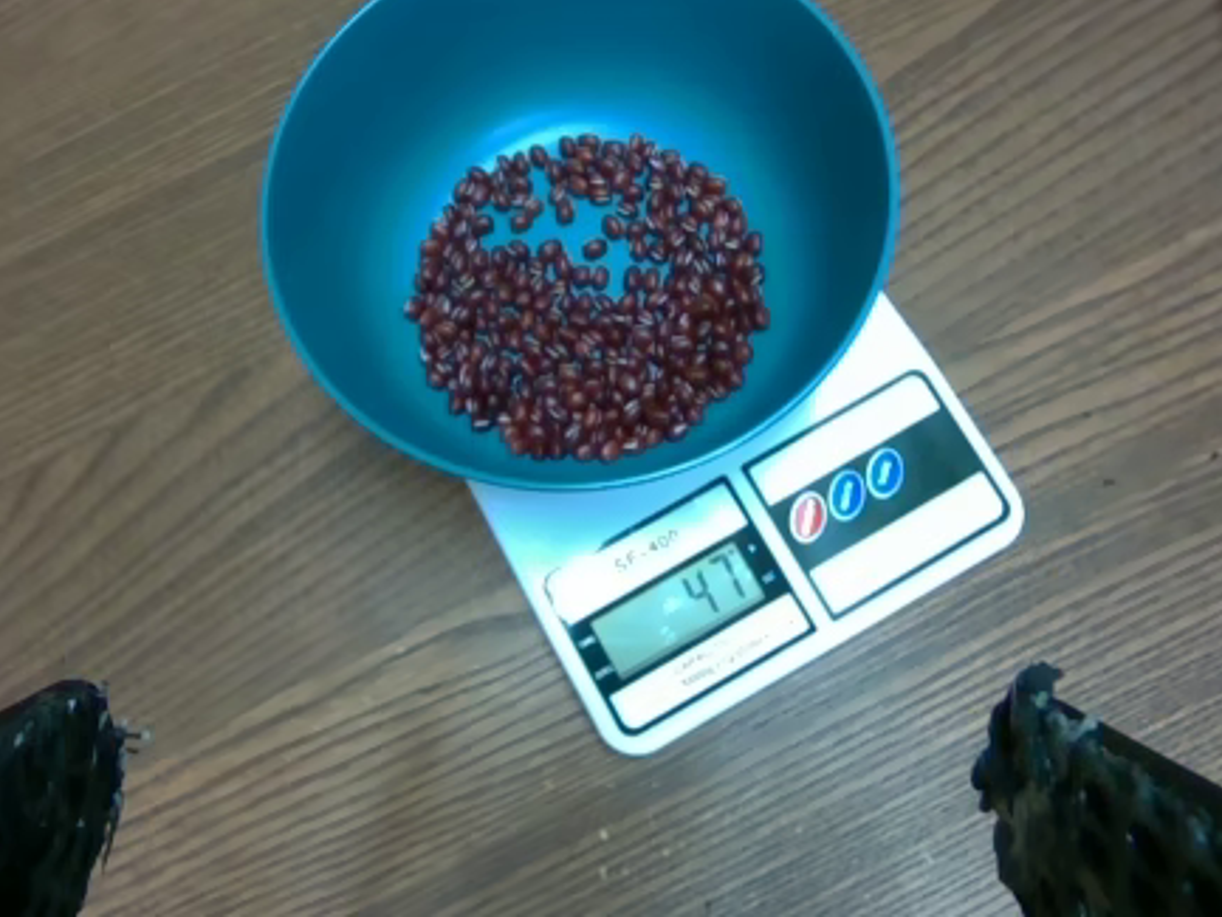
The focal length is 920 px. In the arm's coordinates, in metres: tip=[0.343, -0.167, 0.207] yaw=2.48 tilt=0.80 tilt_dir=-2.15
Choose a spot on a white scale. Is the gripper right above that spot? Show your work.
White scale: at (704, 577)
Spot straight below the gripper: (615, 733)
Offset right in the picture: about 0.028 m
Offset up in the picture: about 0.047 m
Picture right, in the arm's axes = (cos(yaw), sin(yaw)) = (cos(2.48), sin(2.48)) = (-0.789, 0.614)
Picture up, in the arm's axes = (-sin(yaw), cos(yaw)) = (-0.614, -0.789)
Move = offset right * picture right + offset up * picture up = 0.028 * (-0.789, 0.614) + 0.047 * (-0.614, -0.789) = (-0.051, -0.020) m
New position = tip + move = (0.343, -0.167) + (-0.051, -0.020) = (0.292, -0.187) m
Length of the move = sqrt((-0.051)^2 + (-0.020)^2) = 0.055 m
Lined up (within 0.02 m)? 0.055 >= 0.02, so no
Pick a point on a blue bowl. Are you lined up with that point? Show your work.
Blue bowl: at (608, 29)
Spot straight below the gripper: (615, 733)
Offset right in the picture: about 0.002 m
Offset up in the picture: about 0.211 m
Picture right, in the arm's axes = (cos(yaw), sin(yaw)) = (cos(2.48), sin(2.48)) = (-0.789, 0.614)
Picture up, in the arm's axes = (-sin(yaw), cos(yaw)) = (-0.614, -0.789)
Move = offset right * picture right + offset up * picture up = 0.002 * (-0.789, 0.614) + 0.211 * (-0.614, -0.789) = (-0.131, -0.165) m
New position = tip + move = (0.343, -0.167) + (-0.131, -0.165) = (0.212, -0.332) m
Length of the move = sqrt((-0.131)^2 + (-0.165)^2) = 0.211 m
Lined up (within 0.02 m)? 0.211 >= 0.02, so no
